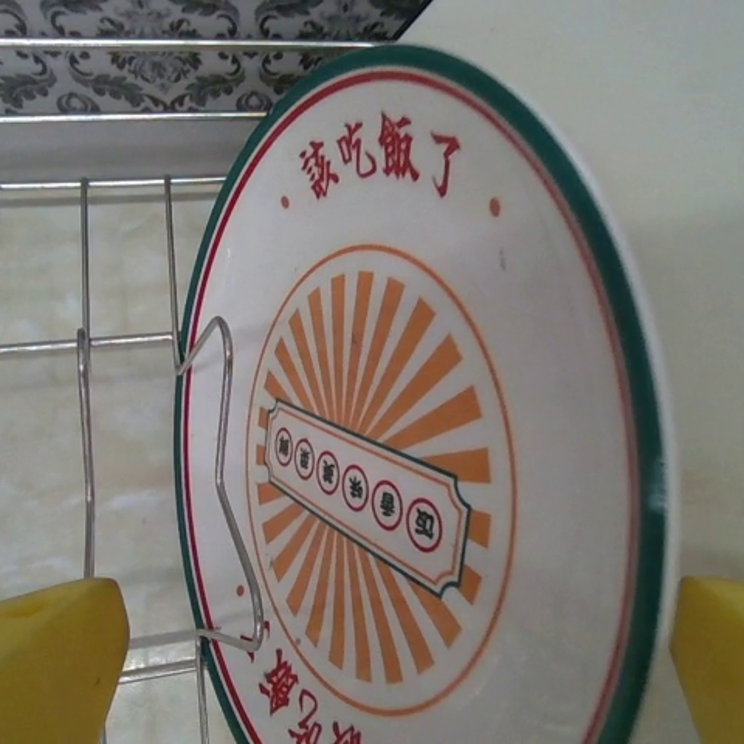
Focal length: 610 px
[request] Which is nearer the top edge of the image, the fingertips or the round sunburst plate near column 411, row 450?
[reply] The round sunburst plate near column 411, row 450 is nearer the top of the image than the fingertips.
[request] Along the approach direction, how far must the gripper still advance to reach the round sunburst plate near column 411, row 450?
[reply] Still 1.7 in.
